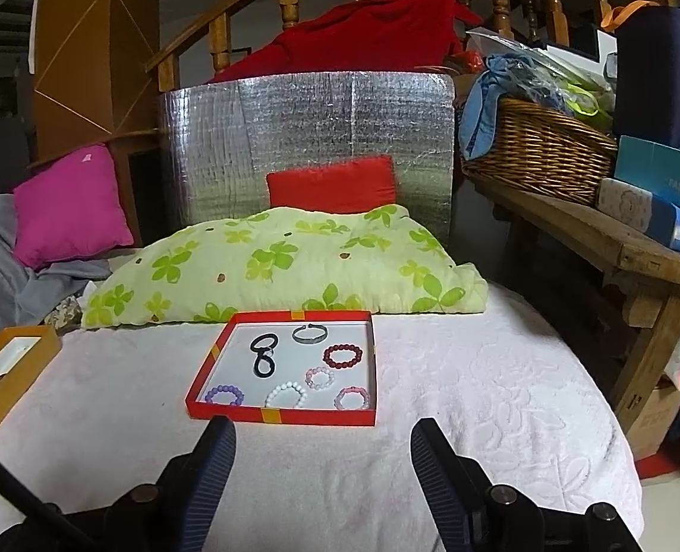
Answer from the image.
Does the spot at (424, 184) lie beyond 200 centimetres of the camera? no
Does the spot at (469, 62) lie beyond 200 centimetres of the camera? no
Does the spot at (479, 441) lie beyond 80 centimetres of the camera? no
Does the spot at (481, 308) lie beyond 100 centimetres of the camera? no
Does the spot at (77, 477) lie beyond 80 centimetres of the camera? no
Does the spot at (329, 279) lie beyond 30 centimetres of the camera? yes
